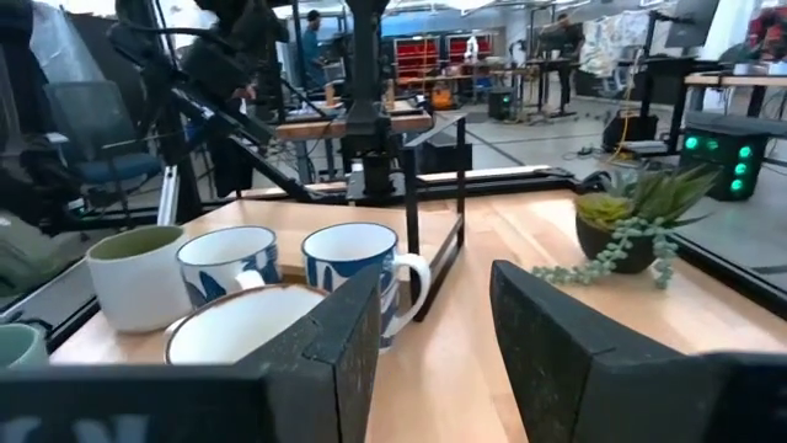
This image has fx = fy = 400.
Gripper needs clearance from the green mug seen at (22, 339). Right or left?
Right
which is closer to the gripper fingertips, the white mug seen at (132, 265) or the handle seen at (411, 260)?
The handle
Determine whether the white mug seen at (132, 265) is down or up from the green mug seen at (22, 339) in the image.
Up
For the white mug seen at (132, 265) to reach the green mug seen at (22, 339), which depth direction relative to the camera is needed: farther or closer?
Closer
